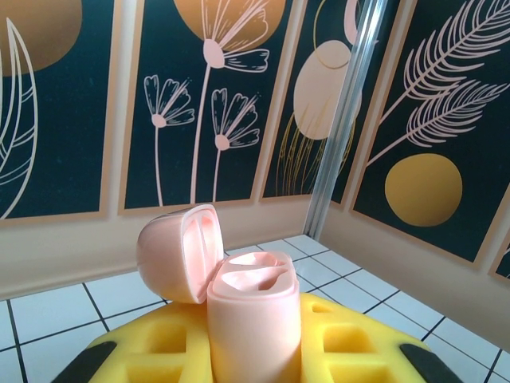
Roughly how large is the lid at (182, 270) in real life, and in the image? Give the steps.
Real size ≈ 2.2 cm
Opposite edges: (173, 213), (188, 302)
Size in the image = sqrt((188 - 173)^2 + (302 - 213)^2) = 90 px
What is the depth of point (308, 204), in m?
0.953
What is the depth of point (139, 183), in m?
0.570
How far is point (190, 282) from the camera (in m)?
0.072
